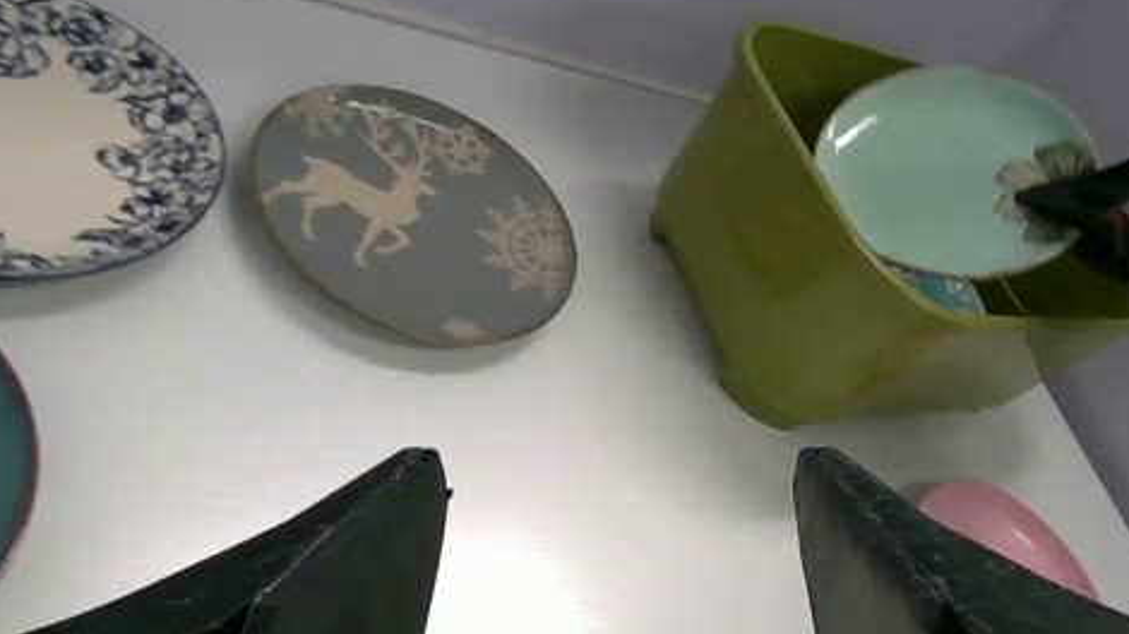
how wide the grey plate near x=397, y=202 is? Reply in plain English.
roughly 0.208 meters
Quick one: the pink plate near x=978, y=510 or the blue-white floral plate near x=51, y=145, which is farther out from the camera? Reply in plain English.
That's the pink plate.
How far are the blue-white floral plate near x=51, y=145 and the grey plate near x=397, y=202 from each other? Reply in plain English.
That's roughly 0.187 meters.
how far apart the olive plastic bin near x=825, y=337 and the pink plate near x=978, y=510
Reply in plain English.
Straight line: 0.224 meters.
